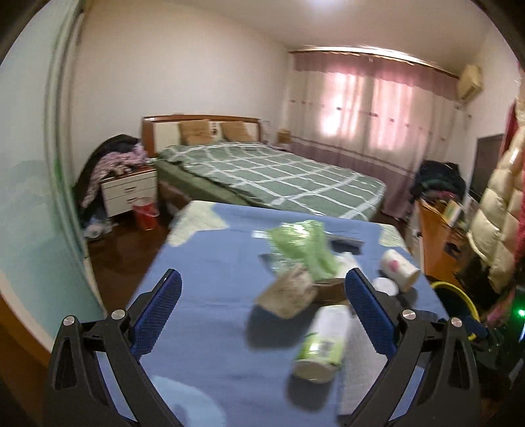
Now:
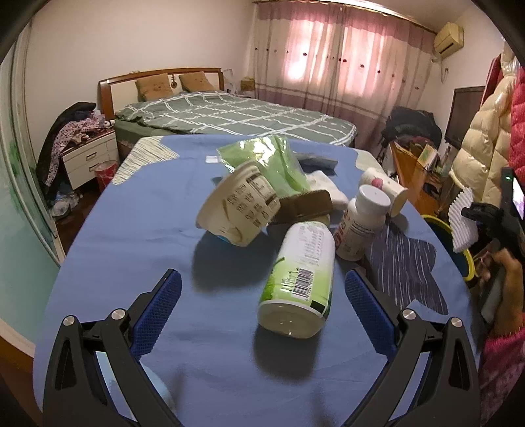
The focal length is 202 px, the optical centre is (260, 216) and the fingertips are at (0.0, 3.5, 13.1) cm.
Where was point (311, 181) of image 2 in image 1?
[340, 262]
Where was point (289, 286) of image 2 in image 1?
[316, 351]
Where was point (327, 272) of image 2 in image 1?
[344, 343]
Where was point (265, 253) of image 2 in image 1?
[300, 325]
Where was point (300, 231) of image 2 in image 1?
[327, 313]
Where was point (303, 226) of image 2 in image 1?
[330, 309]
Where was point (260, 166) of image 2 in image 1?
[299, 250]
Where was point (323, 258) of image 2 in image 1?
[341, 334]
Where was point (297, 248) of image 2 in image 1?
[324, 326]
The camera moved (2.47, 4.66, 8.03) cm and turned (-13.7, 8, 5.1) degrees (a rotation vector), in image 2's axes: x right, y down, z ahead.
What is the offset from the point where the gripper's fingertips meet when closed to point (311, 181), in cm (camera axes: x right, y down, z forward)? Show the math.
In image 1: (340, 262)
Lens distortion: too large to triangulate
Estimated depth ~ 33.6 cm
Right of the camera ~ 8.8 cm
Down from the camera ~ -6.0 cm
Offset = (right, down, depth) - fingertips = (8.8, -6.0, 33.6) - (0.0, 3.5, 13.1) = (8.8, -9.5, 20.5) cm
Would closing now pinch that exact spot? no
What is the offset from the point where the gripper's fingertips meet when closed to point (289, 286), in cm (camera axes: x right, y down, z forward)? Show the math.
In image 1: (316, 351)
Lens distortion: too large to triangulate
Estimated depth ~ 13.0 cm
Right of the camera ~ 2.0 cm
Down from the camera ~ 4.7 cm
Offset = (right, down, depth) - fingertips = (2.0, 4.7, 13.0) - (0.0, 3.5, 13.1) = (2.0, 1.2, -0.1) cm
Would closing now pinch that exact spot? maybe
